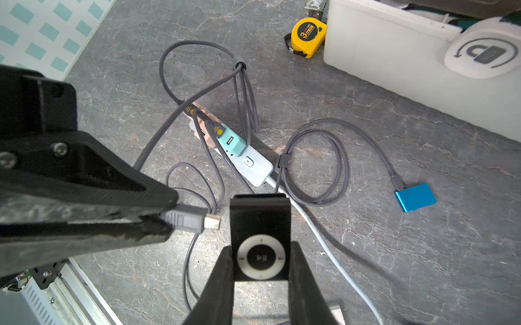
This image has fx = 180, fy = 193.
Verify: width of the yellow tape measure > 10 centimeters?
No
